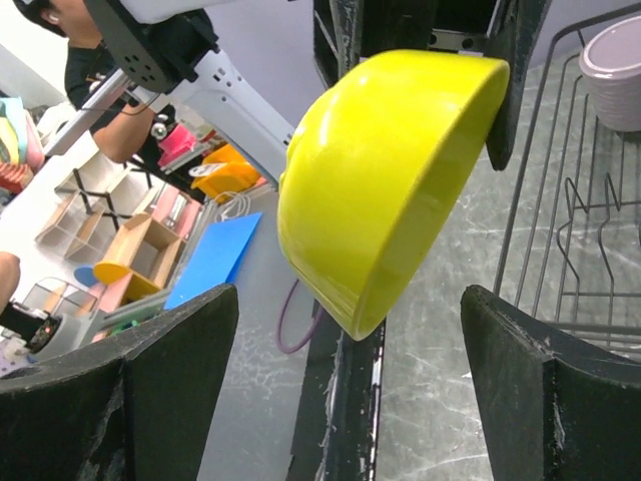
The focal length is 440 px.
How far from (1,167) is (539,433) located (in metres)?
3.230

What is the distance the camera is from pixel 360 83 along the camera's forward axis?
12.8 centimetres

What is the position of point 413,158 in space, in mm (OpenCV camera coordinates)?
(24, -21, 110)

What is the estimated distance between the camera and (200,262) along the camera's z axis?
938mm

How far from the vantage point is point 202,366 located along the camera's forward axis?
0.395 ft

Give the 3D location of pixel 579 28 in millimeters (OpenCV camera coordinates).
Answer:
(402, -330, 630)

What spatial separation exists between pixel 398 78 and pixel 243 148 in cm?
44.7

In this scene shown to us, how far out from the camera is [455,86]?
116mm

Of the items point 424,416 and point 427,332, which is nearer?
point 424,416

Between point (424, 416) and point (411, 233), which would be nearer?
point (411, 233)

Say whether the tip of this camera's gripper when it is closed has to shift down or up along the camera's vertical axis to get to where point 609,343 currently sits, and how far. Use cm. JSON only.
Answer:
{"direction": "down", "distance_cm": 7.6}

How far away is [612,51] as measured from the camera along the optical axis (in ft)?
1.438

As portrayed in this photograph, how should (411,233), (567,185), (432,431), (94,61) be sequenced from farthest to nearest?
(94,61) > (567,185) > (432,431) > (411,233)

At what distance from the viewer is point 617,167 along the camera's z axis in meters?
0.472

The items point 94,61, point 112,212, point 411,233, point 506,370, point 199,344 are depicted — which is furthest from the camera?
point 112,212

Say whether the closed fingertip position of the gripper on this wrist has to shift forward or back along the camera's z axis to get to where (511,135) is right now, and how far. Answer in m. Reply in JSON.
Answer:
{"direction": "forward", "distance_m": 0.027}

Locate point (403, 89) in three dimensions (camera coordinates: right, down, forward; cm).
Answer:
(2.3, -4.2, 12.0)

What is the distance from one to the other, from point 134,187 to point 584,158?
288.9 centimetres

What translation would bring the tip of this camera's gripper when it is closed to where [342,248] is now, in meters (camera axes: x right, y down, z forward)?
(-0.004, -0.016, -0.026)

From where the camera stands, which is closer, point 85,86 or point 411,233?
point 411,233

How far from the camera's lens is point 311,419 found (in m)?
0.533

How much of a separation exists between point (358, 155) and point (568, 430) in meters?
0.081

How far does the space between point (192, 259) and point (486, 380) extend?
35.85 inches

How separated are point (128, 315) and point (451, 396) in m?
0.787

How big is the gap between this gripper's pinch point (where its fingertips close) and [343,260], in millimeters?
28

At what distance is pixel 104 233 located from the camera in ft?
8.896

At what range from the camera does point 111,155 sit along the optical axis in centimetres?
136.6
